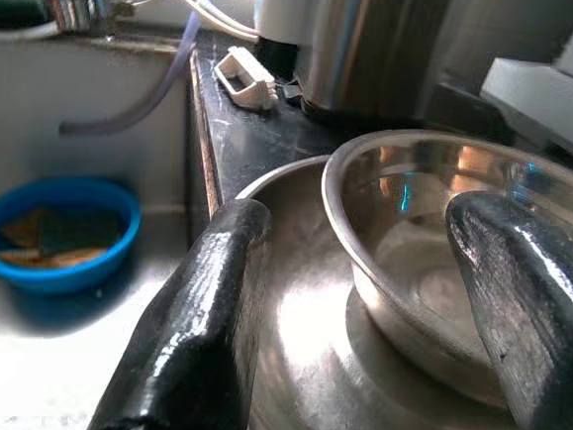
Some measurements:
* **d(the steel bowl near (426,260), the steel plate near (306,339)):** 69 mm.
* **camera depth of pixel (460,207):** 91 mm.
* **nearer item, pixel (510,317) vs the steel bowl near (426,260):** Pixel (510,317).
* **larger camera distance pixel (218,269) or the steel plate near (306,339):** The steel plate near (306,339).
* **estimated depth of pixel (183,305):** 61 mm.
* **pixel (554,100) camera distance:** 411 mm.
* **distance from camera to pixel (203,93):** 313 mm.
* **depth reading for pixel (197,269):** 67 mm.
